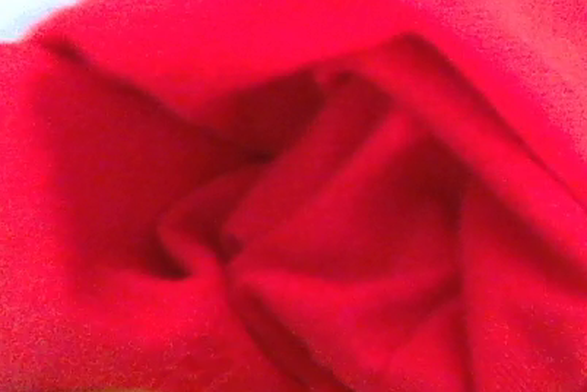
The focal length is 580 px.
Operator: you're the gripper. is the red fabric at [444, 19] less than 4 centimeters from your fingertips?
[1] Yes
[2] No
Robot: 2
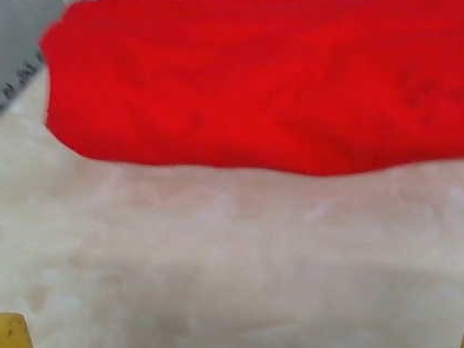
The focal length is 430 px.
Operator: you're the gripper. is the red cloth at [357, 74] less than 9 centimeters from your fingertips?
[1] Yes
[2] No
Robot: 2
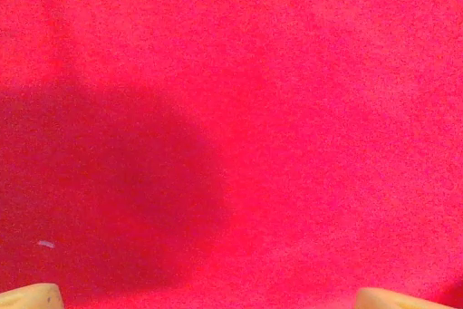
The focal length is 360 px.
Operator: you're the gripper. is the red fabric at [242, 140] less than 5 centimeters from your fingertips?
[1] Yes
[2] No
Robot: 2
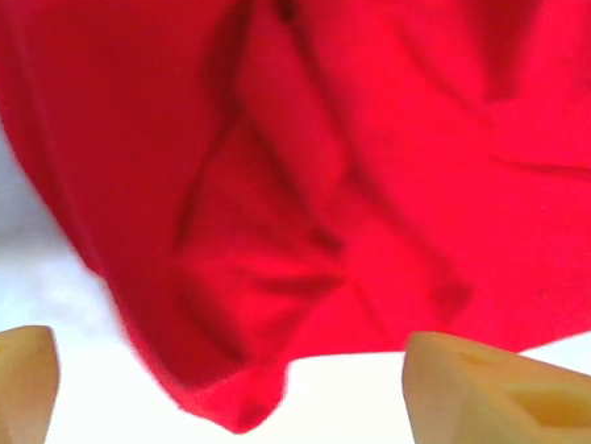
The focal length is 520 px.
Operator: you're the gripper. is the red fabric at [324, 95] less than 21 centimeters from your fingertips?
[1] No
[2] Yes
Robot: 2
